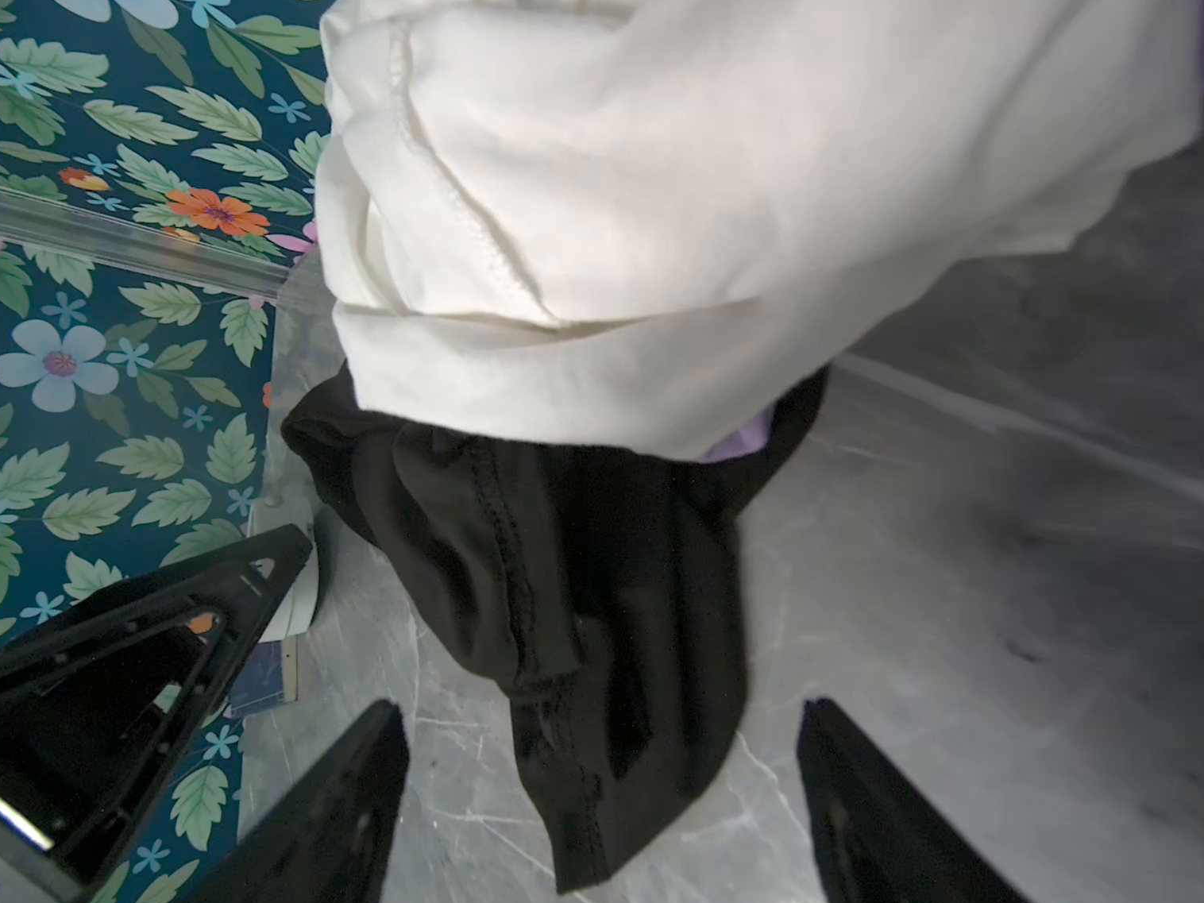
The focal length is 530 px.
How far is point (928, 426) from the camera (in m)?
0.129
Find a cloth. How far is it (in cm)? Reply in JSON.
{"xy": [650, 170], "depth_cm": 9.3}
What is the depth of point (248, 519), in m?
0.646
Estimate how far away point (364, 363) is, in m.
0.140
